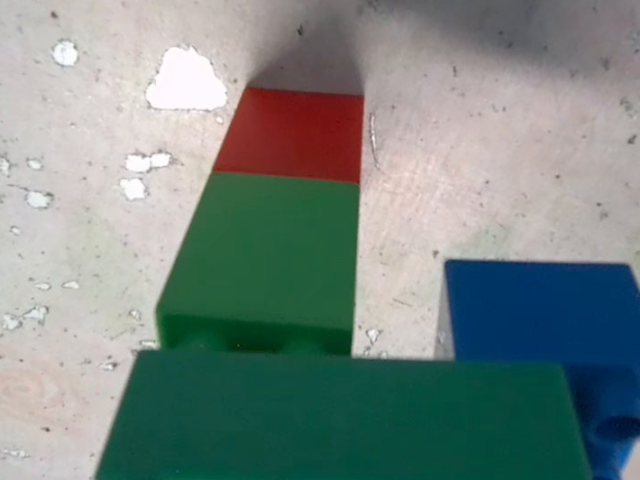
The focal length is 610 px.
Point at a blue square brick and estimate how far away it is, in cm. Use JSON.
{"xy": [547, 321], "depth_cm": 9.2}
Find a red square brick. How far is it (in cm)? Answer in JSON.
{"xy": [294, 131], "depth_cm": 14.3}
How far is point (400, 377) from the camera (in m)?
0.079
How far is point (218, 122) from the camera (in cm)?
16.7
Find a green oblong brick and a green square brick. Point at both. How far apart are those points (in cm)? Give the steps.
Green oblong brick: pixel (346, 417), depth ≈ 7.5 cm
Green square brick: pixel (268, 260), depth ≈ 10.6 cm
Offset in the image plane ≈ 1.8 cm
Depth offset = 10.6 - 7.5 = 3.1 cm
Straight-line distance = √(offset in the image plane² + depth offset²) = √(1.8² + 3.1²) = 3.6 cm
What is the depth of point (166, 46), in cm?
15.6
